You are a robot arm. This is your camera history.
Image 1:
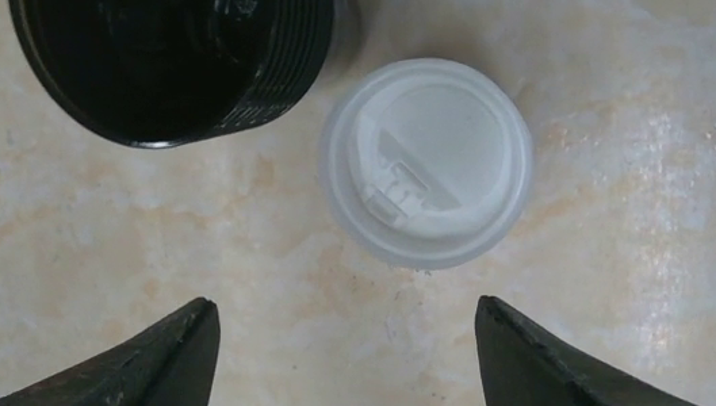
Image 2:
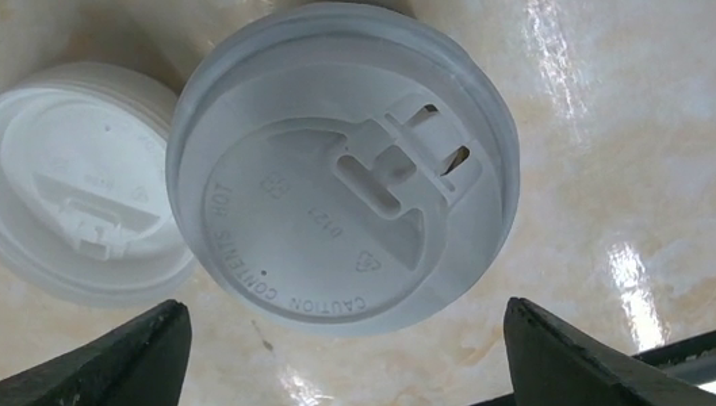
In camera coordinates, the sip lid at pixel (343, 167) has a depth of 5.3 inches.
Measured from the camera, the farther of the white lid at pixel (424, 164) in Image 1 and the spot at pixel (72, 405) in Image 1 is the white lid at pixel (424, 164) in Image 1.
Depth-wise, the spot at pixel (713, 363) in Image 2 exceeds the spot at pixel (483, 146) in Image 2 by 6.8 inches.
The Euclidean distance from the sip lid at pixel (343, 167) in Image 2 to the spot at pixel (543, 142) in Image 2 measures 5.3 inches.
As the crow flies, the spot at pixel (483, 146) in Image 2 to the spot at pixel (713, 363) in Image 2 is 10.1 inches.
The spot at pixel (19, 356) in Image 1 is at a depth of 16.3 inches.
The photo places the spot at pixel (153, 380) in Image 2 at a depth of 4.7 inches.
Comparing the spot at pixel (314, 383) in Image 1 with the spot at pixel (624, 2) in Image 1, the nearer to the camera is the spot at pixel (624, 2) in Image 1.
